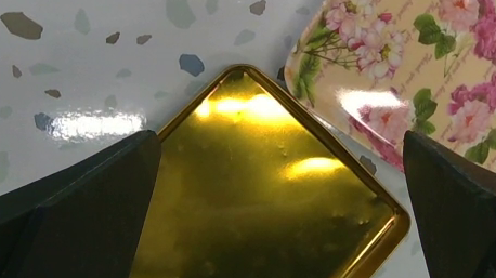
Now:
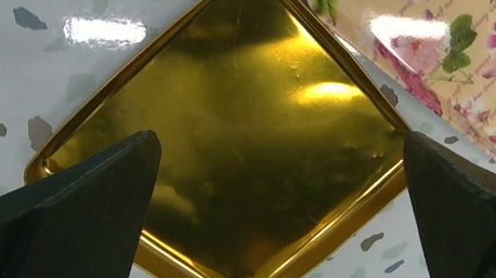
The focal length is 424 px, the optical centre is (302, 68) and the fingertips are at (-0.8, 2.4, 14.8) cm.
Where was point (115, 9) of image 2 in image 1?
[123, 108]
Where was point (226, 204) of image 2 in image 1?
out of view
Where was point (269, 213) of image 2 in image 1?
out of view
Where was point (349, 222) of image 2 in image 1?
out of view
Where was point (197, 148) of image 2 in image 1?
[197, 229]
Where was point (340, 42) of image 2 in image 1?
[319, 122]
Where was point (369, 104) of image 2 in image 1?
[351, 174]
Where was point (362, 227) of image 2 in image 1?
out of view
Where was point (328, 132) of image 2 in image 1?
[316, 203]
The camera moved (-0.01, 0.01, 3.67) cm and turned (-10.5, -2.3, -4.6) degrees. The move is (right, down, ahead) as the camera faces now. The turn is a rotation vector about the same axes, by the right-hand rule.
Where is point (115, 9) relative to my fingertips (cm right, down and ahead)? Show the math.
In image 1: (123, 108)
Lens distortion: small
With the camera's turn undone = (123, 108) rotated by (10.5, 2.3, 4.6) degrees = (143, 16)
Disparity in x = 143 - 115 = 28 px
Pixels from centre = 143 - 302 = -159 px
Depth = (focal length · move right - pixels from centre · move ahead) / disparity = (424 · (-0.01) - (-159) · 3.67) / 28 = (-4.24 - (-583.53)) / 28 = 579.29 / 28 = 20.7 cm
Right of the camera = (x - centre x) · depth / focal length = (115 - 302) · 20.7 / 424 = -9.1 cm
Down from the camera = (y - centre y) · depth / focal length = (9 - 68) · 20.7 / 424 = -2.9 cm
From the fingertips = (right, down, depth) - fingertips = (-9.1, -2.9, 20.7) - (-0.8, 2.4, 14.8) = (-8.3, -5.3, 5.9) cm
Would closing now pinch that exact spot? no
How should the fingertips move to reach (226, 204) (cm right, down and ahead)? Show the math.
In image 1: out of view, so can't triangulate
Depth by eye ≈ 26.4 cm
Right of the camera = (x - centre x) · depth / focal length = (226 - 302) · 26.4 / 424 = -4.7 cm
Down from the camera = (y - centre y) · depth / focal length = (204 - 68) · 26.4 / 424 = 8.5 cm
From the fingertips = (right, down, depth) - fingertips = (-4.7, 8.5, 26.4) - (-0.8, 2.4, 14.8) = (-3.9, 6.1, 11.6) cm
Would closing now pinch that exact spot? no
